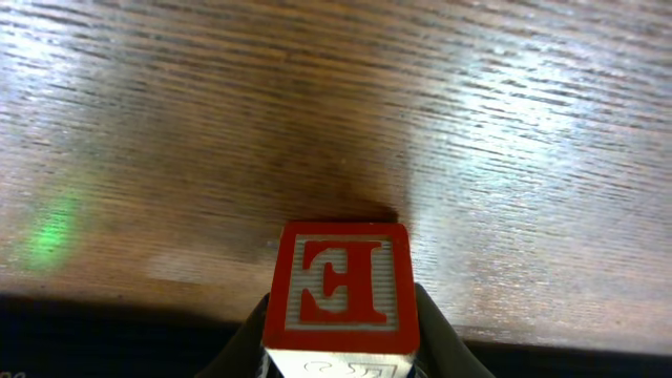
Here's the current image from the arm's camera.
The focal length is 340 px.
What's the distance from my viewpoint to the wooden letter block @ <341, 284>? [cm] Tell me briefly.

Around 7.0 cm.

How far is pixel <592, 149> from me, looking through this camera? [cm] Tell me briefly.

The camera is 6.8 cm from pixel <592, 149>.

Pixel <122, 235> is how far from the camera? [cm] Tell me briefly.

That's 9.1 cm.

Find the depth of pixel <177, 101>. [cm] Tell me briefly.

6.0 cm, roughly.

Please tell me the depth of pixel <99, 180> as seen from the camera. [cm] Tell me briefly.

Its depth is about 7.5 cm.

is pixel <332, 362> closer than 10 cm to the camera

yes

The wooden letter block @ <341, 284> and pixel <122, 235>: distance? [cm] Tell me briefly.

Close to 6.3 cm.

